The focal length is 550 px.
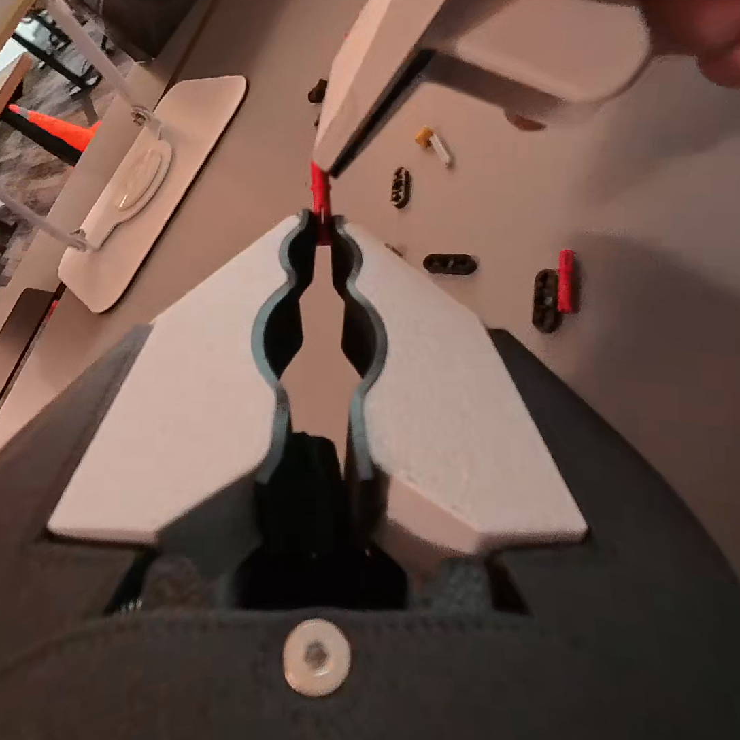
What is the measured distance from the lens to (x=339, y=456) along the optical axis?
23.0 centimetres

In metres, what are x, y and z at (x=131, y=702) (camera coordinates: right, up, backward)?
(-0.021, -0.027, -0.050)

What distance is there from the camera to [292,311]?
0.338ft

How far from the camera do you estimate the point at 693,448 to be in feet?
0.533

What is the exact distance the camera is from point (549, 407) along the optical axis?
3.31 inches

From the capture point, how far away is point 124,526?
0.066 metres

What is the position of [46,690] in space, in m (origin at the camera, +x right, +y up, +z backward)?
(-0.028, -0.027, -0.050)

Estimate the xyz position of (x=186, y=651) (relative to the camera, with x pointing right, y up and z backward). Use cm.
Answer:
(-1.7, -2.5, -5.4)

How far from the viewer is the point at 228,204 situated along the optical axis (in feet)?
1.172

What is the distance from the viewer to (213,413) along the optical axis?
0.079 metres

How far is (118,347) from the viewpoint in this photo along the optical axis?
3.49 inches

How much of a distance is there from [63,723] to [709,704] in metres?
0.057

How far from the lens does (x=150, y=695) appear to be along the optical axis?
5.1cm
